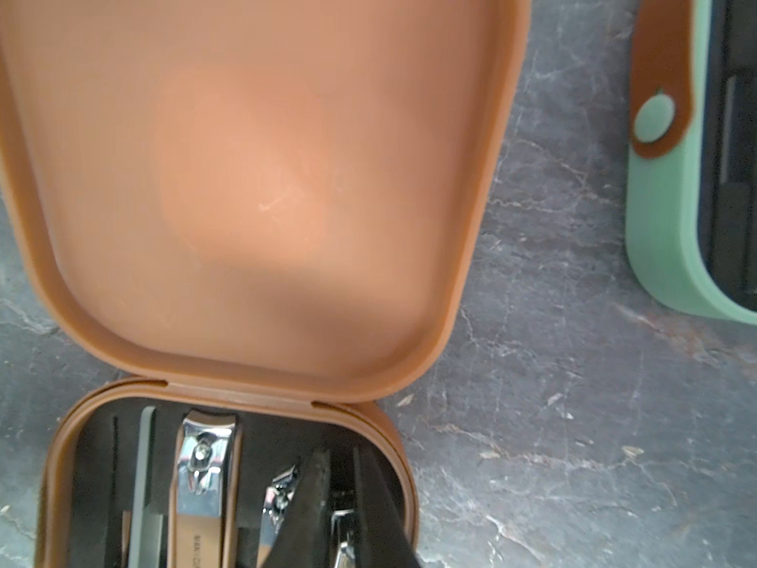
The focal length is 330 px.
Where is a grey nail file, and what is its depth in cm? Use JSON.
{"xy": [147, 526], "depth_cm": 9.9}
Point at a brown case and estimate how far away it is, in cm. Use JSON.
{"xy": [245, 156], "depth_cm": 7.8}
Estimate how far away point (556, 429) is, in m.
0.11
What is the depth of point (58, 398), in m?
0.12
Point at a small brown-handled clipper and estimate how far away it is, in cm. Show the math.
Location: (209, 440)
Edge pixels: (171, 499), (232, 502)
Span in the image = √((232 − 171)² + (502 − 499)²) = 61 px
Real span ≈ 1.7 cm
Depth = focal length × real span ÷ span in the image = 330 × 1.7 ÷ 61 = 9.2 cm
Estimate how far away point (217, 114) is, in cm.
7.6
